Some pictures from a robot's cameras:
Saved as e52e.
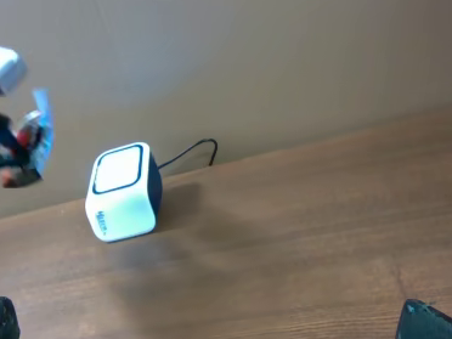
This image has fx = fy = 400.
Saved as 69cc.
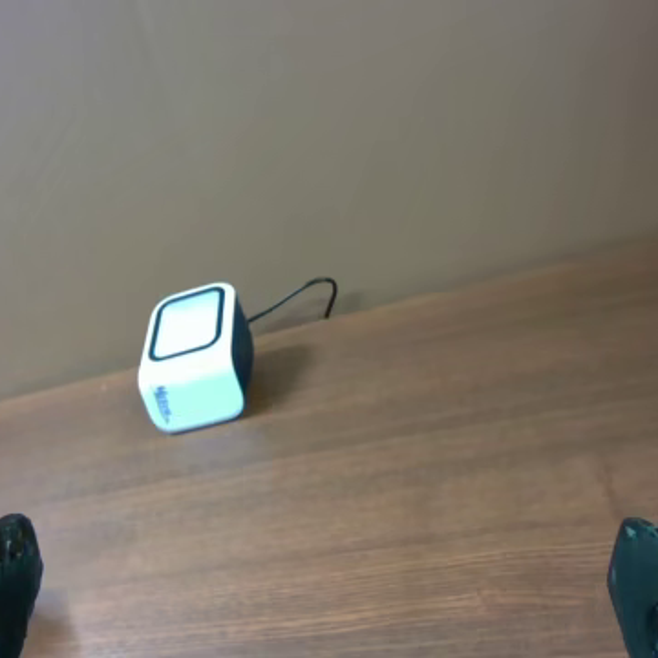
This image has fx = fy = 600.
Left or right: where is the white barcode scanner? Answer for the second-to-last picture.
left
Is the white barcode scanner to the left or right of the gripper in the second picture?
left
